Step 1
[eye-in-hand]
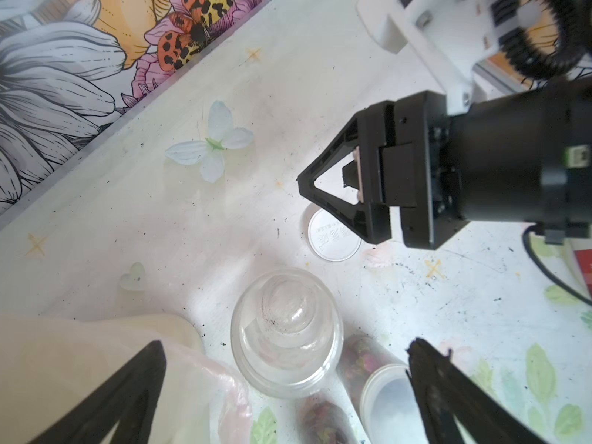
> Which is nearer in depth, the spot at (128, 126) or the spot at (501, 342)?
The spot at (501, 342).
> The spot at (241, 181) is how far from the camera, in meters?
0.328 m.
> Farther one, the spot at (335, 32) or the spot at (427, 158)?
The spot at (335, 32).
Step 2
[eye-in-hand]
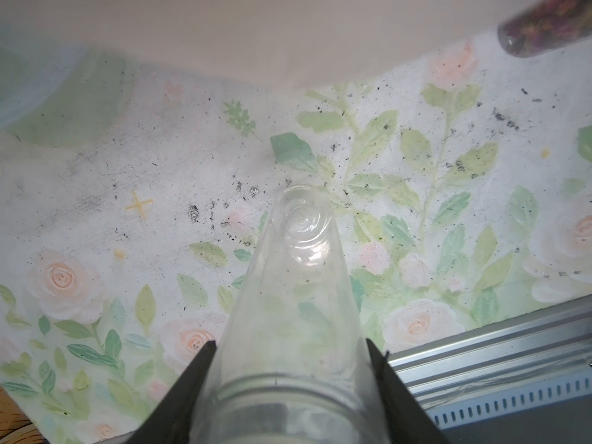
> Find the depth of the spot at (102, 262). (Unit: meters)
0.285 m.
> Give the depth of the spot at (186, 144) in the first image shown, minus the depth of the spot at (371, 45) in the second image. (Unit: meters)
0.120 m.
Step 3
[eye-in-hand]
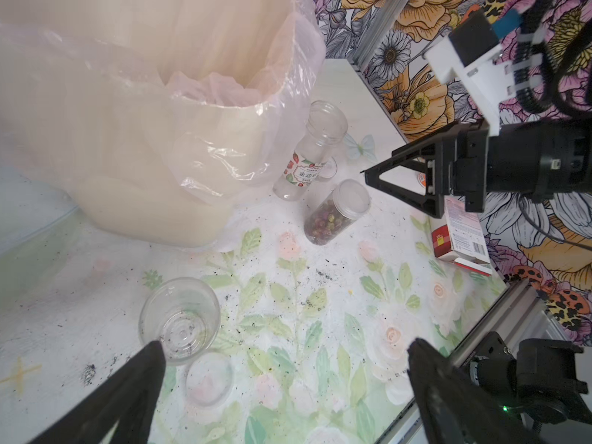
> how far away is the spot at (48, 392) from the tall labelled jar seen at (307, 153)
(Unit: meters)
0.382 m.
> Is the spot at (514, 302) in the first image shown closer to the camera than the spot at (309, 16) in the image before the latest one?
No.
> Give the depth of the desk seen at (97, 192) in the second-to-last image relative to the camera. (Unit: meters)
0.261 m.
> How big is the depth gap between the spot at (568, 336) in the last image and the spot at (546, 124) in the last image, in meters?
0.389 m.
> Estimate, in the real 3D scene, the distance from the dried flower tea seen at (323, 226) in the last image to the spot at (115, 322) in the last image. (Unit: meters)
0.297 m.
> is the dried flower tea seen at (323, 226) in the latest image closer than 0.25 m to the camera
No.
